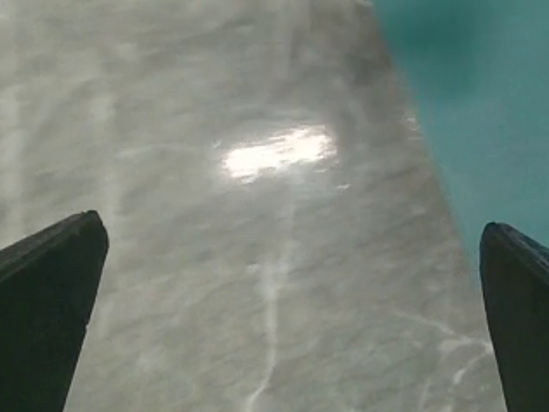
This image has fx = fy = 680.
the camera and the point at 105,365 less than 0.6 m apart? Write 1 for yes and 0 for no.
1
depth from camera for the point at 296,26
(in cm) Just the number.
23.3
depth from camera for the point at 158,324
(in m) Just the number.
0.287
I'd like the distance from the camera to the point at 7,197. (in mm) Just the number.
270
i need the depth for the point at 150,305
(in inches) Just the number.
11.2
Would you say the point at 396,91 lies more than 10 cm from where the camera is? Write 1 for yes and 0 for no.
1
